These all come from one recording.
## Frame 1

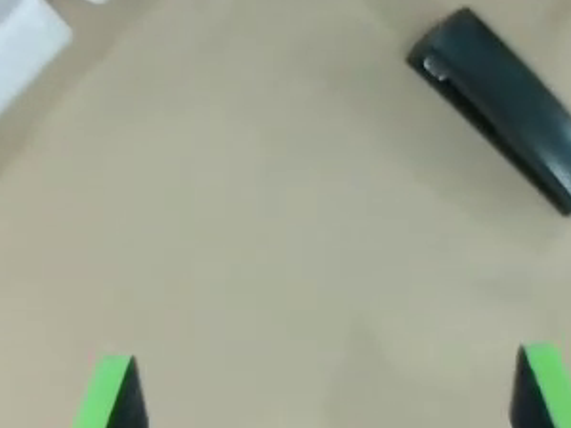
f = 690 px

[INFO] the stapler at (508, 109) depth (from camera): 0.302 m
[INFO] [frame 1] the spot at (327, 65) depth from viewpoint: 0.360 m
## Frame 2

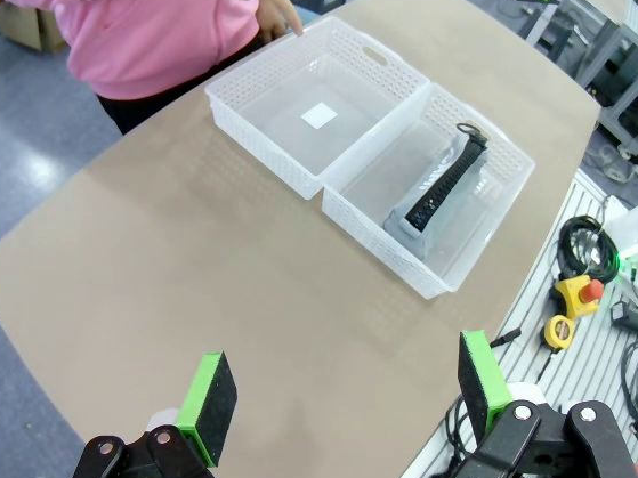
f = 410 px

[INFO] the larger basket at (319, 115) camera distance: 0.647 m
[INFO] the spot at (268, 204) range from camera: 0.565 m
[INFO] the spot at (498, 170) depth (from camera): 0.643 m
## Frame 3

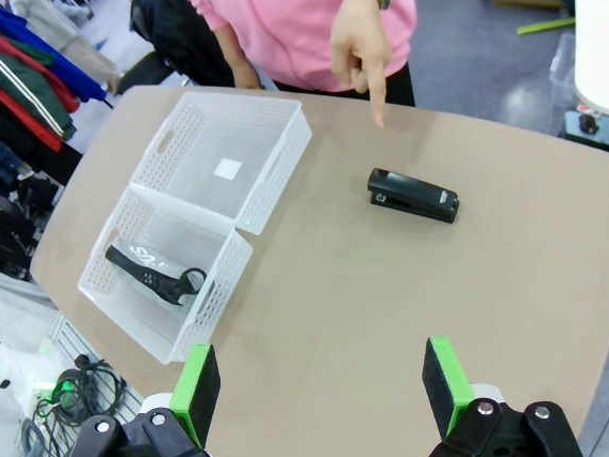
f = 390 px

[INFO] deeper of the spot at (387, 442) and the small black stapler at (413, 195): the small black stapler at (413, 195)
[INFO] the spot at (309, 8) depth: 0.560 m
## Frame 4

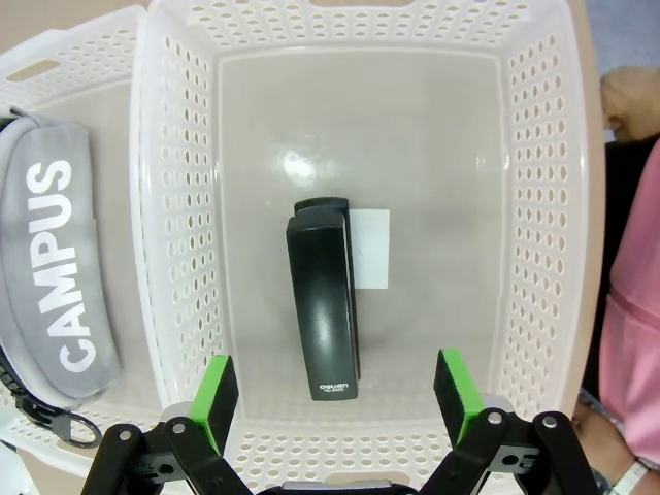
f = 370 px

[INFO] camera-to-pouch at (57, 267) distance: 0.207 m
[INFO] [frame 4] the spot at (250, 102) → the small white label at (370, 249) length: 0.121 m
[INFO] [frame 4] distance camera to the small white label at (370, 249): 0.233 m
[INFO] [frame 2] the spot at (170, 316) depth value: 0.478 m
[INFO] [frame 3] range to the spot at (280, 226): 0.581 m
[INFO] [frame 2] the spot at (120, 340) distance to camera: 0.454 m
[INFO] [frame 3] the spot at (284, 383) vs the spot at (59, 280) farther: the spot at (59, 280)
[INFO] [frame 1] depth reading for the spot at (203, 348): 0.366 m
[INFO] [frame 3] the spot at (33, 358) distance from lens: 0.808 m
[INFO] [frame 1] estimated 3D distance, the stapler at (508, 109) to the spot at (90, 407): 0.241 m
